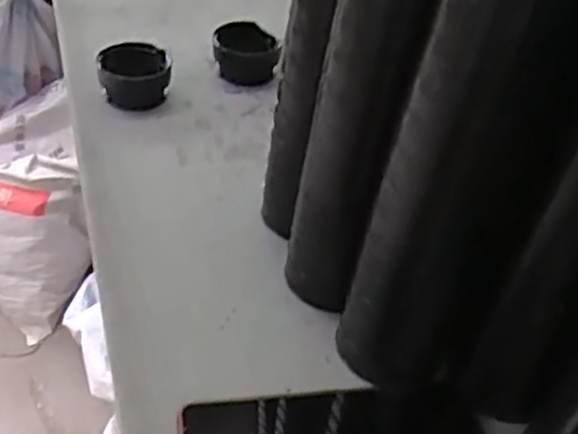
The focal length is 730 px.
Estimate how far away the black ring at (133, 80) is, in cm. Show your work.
Edge pixels: (97, 73), (171, 73)
Physical size ≈ 6.4 cm
Size in pixels = 171 − 97 = 74 px
Depth = focal length × physical size / size in pixels = 730 × 6.4 / 74 = 63.1 cm
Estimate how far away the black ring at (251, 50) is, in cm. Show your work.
Edge pixels: (213, 53), (281, 53)
Physical size ≈ 6.2 cm
Size in pixels = 281 − 213 = 68 px
Depth = focal length × physical size / size in pixels = 730 × 6.2 / 68 = 66.6 cm
